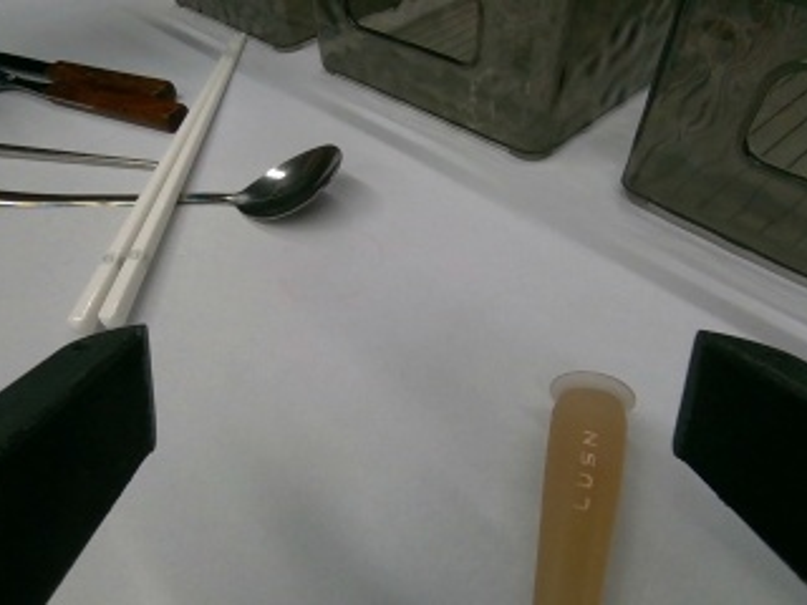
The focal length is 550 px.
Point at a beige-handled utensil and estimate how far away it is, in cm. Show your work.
Position in the image: (583, 492)
Edges: (542, 485), (620, 492)
Apparent size = √((620 − 542)² + (492 − 485)²) = 78 px
Actual size ≈ 1.7 cm
Distance = focal length × actual size / apparent size = 550 × 1.7 / 78 = 12.0 cm
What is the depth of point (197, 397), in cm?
16.8
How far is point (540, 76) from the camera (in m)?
0.207
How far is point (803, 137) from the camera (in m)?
0.219
